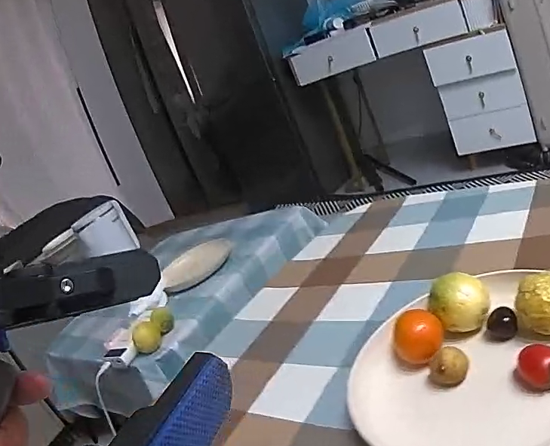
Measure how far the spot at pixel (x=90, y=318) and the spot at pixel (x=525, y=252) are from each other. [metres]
1.10 meters

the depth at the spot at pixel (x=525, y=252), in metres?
0.41 meters

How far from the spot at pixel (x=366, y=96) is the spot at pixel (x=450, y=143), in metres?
0.53 meters

